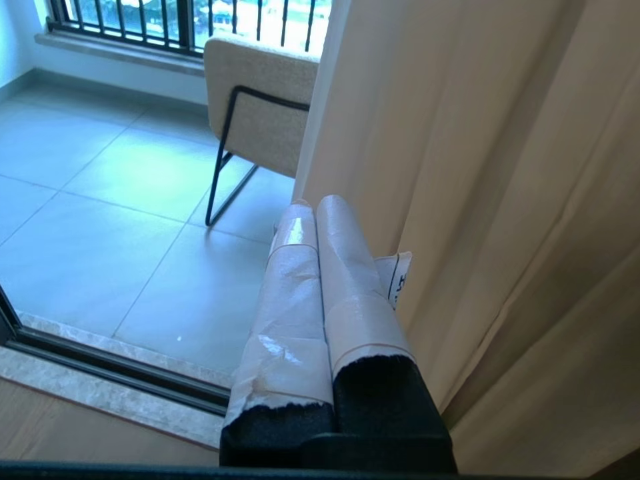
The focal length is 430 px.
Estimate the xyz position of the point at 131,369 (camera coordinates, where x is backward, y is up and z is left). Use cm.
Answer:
(-121.8, -38.5, 56.1)

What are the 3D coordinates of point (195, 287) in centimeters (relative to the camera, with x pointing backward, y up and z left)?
(-151.5, -17.5, 45.5)

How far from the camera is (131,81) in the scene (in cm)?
229.3

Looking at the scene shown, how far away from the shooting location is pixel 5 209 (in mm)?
1615

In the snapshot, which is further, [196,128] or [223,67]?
[196,128]

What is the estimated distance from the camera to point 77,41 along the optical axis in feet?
7.080

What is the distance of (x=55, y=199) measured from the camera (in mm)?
1704

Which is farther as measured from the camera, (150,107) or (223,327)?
(150,107)

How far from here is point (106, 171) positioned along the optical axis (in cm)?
186.9

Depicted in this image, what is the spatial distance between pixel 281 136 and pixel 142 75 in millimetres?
1376

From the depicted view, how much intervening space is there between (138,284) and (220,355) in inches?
16.35

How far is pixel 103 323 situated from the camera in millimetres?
1349

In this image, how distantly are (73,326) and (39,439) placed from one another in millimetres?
368

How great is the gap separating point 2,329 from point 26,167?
36.63 inches

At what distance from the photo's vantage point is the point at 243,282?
1569 mm

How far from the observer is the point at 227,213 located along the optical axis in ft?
5.941
